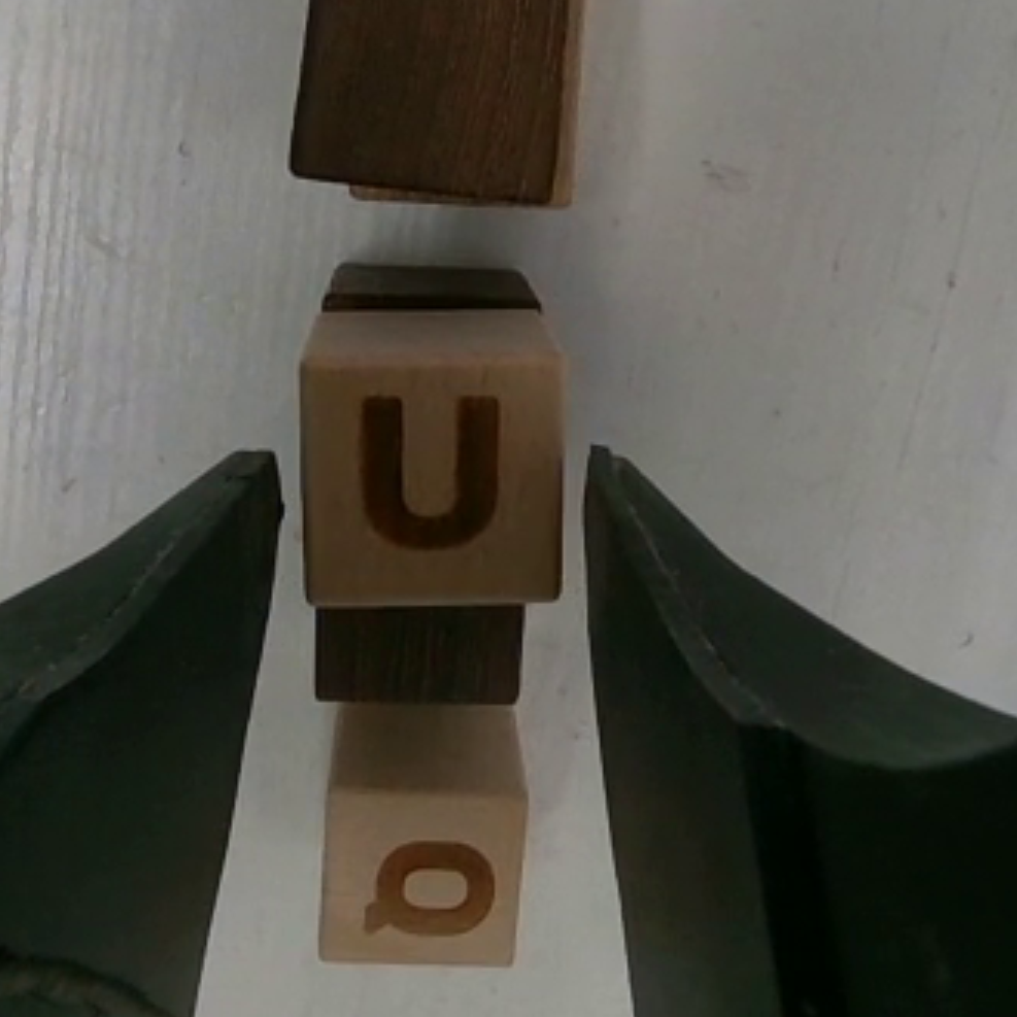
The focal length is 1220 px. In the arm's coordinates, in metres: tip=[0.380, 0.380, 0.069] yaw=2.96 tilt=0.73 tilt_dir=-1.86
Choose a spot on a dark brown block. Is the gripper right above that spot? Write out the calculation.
Dark brown block: at (378, 653)
Spot straight below the gripper: (429, 480)
Offset right in the picture ≈ -0.007 m
Offset up in the picture ≈ -0.031 m
Picture right, in the arm's axes = (cos(yaw), sin(yaw)) = (cos(2.96), sin(2.96)) = (-0.984, 0.181)
Picture up, in the arm's axes = (-sin(yaw), cos(yaw)) = (-0.181, -0.984)
Move = offset right × picture right + offset up × picture up = -0.007 × (-0.984, 0.181) + (-0.031) × (-0.181, -0.984) = (0.012, 0.029) m
Goal = tip + move = (0.380, 0.380) + (0.012, 0.029) = (0.392, 0.409) m
Distance to move = √(0.012² + 0.029²) = 0.031 m
Lined up (within 0.02 m)? 0.031 ≥ 0.02, so no
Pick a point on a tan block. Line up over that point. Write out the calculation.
Tan block: at (428, 406)
Spot straight below the gripper: (429, 480)
Offset right in the picture ≈ 0.000 m
Offset up in the picture ≈ 0.012 m
Picture right, in the arm's axes = (cos(yaw), sin(yaw)) = (cos(2.96), sin(2.96)) = (-0.984, 0.181)
Picture up, in the arm's axes = (-sin(yaw), cos(yaw)) = (-0.181, -0.984)
Move = offset right × picture right + offset up × picture up = 0.000 × (-0.984, 0.181) + 0.012 × (-0.181, -0.984) = (-0.002, -0.012) m
Goal = tip + move = (0.380, 0.380) + (-0.002, -0.012) = (0.378, 0.368) m
Distance to move = √((-0.002)² + (-0.012)²) = 0.012 m
Lined up already (within 0.02 m)? 0.012 < 0.02, so yes
